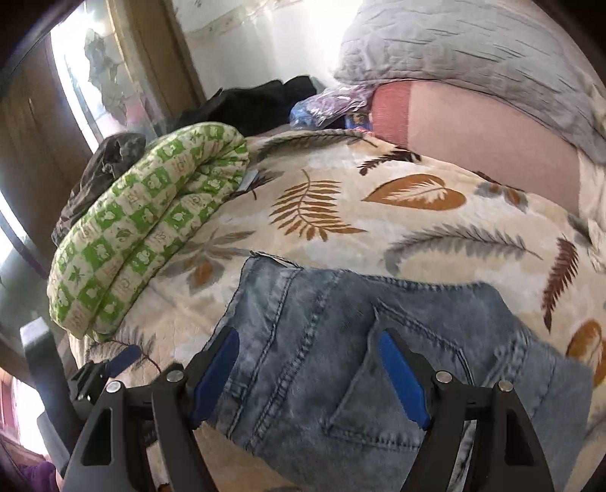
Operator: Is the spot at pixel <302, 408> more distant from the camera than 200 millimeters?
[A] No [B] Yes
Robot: [A]
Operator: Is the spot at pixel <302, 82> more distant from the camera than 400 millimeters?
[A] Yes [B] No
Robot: [A]
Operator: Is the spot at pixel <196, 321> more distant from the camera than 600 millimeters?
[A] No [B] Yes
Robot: [A]
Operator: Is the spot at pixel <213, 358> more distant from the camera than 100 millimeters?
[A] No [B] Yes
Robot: [A]
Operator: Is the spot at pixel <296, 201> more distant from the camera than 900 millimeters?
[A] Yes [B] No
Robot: [B]
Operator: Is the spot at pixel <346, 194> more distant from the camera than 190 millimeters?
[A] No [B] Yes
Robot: [B]
